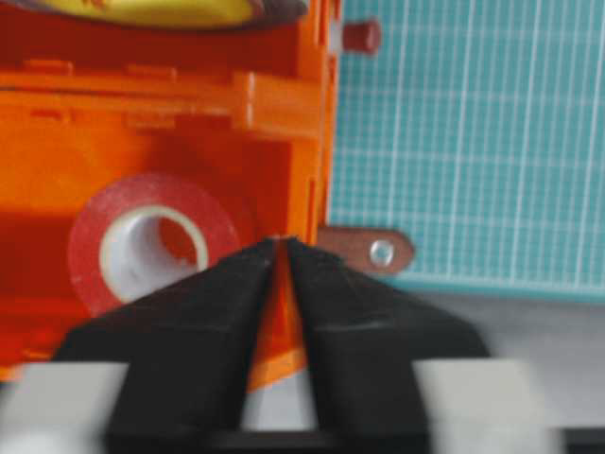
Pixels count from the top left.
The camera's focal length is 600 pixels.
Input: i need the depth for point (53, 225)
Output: 0.276 meters
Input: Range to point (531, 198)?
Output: 0.463 meters
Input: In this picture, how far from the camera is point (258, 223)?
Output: 0.255 meters
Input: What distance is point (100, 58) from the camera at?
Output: 0.268 meters
